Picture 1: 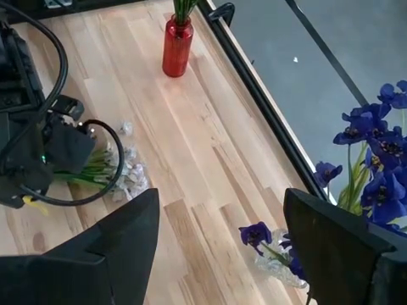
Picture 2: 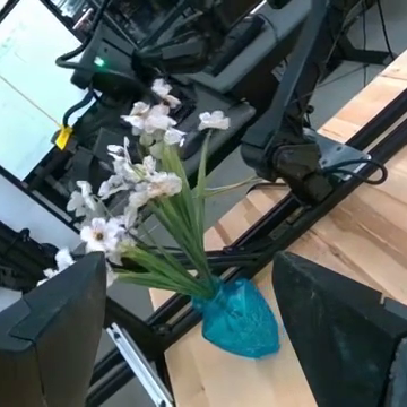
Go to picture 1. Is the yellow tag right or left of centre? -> left
